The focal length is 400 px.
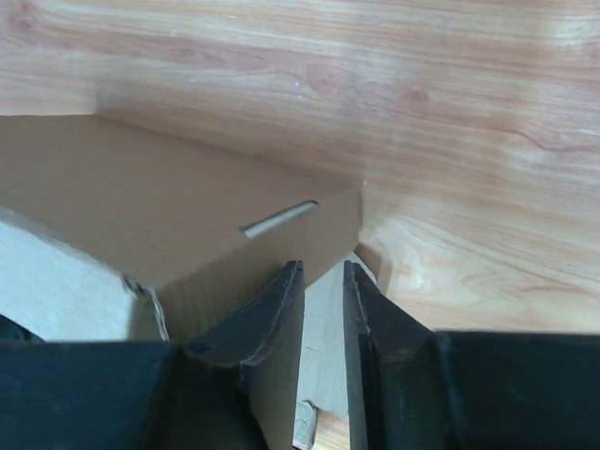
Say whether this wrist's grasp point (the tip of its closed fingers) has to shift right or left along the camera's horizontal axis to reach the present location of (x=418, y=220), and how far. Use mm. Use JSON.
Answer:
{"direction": "right", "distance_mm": 58}

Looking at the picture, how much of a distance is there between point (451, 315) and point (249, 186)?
125 millimetres

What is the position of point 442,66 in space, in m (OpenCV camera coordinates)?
(0.064, -0.070, 0.174)

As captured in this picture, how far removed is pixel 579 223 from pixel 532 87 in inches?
2.47

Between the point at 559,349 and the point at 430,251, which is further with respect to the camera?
the point at 430,251

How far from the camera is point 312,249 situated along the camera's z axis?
6.86 inches

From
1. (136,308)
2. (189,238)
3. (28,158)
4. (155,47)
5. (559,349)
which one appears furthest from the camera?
(155,47)

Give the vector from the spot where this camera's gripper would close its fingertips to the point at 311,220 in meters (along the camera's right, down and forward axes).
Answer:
(0.003, -0.019, 0.020)

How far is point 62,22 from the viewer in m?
0.27

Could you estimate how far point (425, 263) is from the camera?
0.21 meters

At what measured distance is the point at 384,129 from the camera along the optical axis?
195 millimetres

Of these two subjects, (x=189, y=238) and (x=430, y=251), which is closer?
(x=189, y=238)

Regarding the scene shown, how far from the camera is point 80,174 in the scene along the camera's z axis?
0.17 metres

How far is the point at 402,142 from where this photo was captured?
7.60 inches

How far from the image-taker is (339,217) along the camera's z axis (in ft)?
0.64

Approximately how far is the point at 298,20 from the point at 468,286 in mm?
158

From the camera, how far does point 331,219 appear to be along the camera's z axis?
7.32 inches

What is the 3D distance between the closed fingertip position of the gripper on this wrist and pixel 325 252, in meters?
0.04

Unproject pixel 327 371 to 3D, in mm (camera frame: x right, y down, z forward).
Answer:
(18, 93, 255)

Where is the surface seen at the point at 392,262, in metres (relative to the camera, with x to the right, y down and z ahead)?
(0.051, 0.021, 0.216)

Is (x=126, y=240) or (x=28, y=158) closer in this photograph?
(x=126, y=240)

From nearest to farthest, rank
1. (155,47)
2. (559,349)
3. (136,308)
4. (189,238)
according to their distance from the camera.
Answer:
1. (559,349)
2. (136,308)
3. (189,238)
4. (155,47)

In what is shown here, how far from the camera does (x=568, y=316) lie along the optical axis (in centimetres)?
18.3

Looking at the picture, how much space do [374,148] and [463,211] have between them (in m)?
0.05

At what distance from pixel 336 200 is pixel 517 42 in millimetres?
100

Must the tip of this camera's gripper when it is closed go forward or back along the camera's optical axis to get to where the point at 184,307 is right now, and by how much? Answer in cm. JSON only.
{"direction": "back", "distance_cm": 3.6}

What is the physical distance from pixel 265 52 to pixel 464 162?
0.381ft
